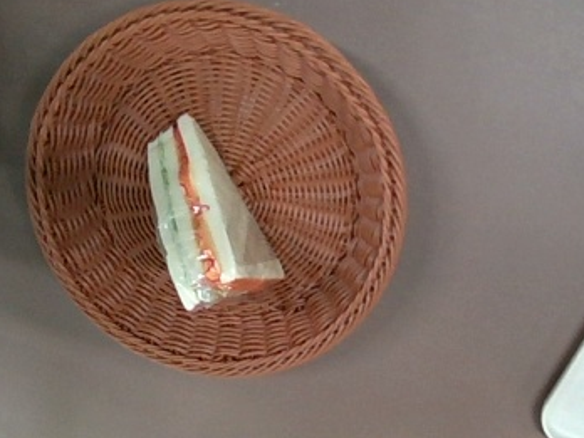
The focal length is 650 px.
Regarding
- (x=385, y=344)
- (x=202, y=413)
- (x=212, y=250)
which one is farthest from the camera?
(x=202, y=413)

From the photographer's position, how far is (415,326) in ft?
1.85

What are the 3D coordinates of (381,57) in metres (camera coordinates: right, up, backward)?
(0.070, 0.123, -0.508)

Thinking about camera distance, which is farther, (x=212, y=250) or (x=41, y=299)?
(x=41, y=299)

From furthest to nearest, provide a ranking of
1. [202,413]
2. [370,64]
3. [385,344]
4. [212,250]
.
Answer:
1. [202,413]
2. [385,344]
3. [370,64]
4. [212,250]

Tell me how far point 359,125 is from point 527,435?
0.33 metres

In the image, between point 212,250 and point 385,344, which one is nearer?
point 212,250

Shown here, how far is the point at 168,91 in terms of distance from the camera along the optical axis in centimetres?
52.6

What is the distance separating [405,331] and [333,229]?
0.384 feet

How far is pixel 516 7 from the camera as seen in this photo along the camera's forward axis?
48.4cm

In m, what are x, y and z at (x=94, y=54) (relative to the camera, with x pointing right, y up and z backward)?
(-0.140, 0.116, -0.484)

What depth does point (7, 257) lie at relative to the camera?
1.972 ft

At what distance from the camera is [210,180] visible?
0.48 meters

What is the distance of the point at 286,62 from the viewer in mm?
497

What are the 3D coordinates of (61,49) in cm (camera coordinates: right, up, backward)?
(-18.3, 13.4, -54.2)

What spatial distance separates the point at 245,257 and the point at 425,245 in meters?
0.16

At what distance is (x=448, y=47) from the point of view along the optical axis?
0.50 meters

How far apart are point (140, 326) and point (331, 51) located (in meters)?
0.28

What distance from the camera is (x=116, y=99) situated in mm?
534

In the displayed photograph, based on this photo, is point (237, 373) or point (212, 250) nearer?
point (212, 250)

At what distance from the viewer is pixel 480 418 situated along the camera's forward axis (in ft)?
1.90

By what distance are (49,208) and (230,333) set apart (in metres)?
0.18

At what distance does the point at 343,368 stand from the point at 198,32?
1.015ft
